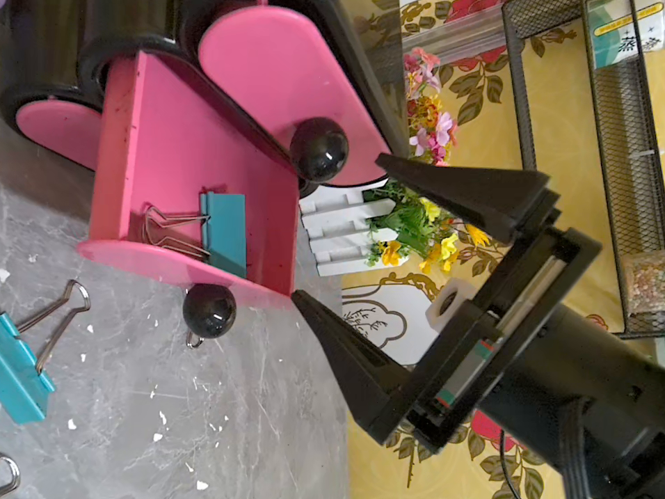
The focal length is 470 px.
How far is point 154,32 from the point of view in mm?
191

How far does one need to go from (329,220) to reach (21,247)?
43.7 cm

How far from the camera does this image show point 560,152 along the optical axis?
784 mm

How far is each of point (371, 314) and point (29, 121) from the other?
25.62 inches

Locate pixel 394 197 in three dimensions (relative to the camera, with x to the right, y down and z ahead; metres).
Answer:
(0.068, -0.055, 0.604)

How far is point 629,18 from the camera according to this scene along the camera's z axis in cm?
67.3

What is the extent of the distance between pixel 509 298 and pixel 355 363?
69 millimetres

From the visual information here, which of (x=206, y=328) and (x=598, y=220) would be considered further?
(x=598, y=220)

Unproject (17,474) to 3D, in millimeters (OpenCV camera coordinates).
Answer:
(-162, 110, 204)

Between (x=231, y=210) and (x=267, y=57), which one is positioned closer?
(x=267, y=57)

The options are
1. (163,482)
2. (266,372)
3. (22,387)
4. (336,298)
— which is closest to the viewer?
(22,387)

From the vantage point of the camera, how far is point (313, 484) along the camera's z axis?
0.57 m

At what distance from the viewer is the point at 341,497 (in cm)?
65.9

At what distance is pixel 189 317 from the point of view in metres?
0.24

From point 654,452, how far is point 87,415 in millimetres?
272

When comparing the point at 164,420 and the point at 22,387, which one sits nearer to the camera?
the point at 22,387

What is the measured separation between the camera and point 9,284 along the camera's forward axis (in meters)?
0.22

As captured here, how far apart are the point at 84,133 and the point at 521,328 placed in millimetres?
226

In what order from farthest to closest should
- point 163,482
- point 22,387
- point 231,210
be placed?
point 163,482 > point 231,210 > point 22,387

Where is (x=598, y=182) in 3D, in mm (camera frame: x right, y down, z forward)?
(355, -80, 760)

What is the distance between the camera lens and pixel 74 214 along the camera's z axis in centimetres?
26.8

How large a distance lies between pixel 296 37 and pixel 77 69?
102mm

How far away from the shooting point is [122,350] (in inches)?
11.42
